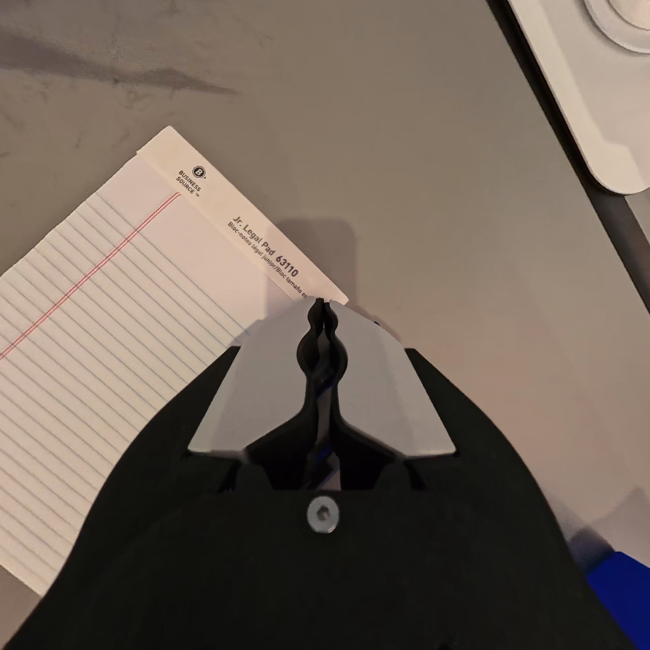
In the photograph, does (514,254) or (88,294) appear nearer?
(88,294)

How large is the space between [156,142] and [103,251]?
6.2 cm

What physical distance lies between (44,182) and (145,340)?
91mm

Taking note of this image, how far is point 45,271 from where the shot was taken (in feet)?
0.438

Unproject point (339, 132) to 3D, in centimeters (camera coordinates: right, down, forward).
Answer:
(0.8, -10.8, 15.3)

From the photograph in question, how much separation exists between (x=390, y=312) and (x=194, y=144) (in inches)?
5.42

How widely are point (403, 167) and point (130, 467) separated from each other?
0.179 m

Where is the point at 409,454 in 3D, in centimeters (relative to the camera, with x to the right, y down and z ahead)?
(1.9, 3.0, 6.3)

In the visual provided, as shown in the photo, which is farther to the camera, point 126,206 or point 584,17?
point 584,17

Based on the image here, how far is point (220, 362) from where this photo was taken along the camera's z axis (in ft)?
0.285

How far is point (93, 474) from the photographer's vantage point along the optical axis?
0.135m

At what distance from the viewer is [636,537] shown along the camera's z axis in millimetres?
172

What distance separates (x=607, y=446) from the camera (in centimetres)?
17.1

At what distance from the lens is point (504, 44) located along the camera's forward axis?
166 millimetres

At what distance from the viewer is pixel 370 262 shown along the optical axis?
15.4 centimetres

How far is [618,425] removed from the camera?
0.564 feet

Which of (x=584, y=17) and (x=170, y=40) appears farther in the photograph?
(x=584, y=17)

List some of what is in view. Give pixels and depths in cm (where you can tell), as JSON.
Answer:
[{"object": "pen", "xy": [325, 387]}, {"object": "notepad", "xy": [123, 316], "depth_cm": 13.7}]
